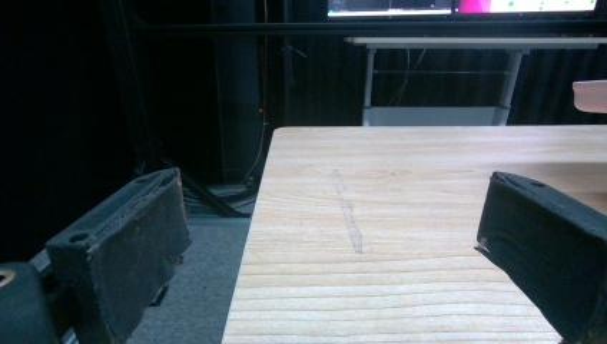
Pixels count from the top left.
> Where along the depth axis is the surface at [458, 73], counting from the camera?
The depth is 1280 millimeters.
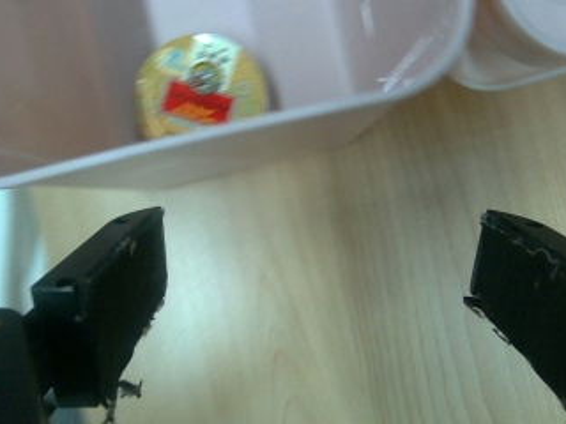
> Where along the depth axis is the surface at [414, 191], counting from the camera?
The depth is 225 millimeters.
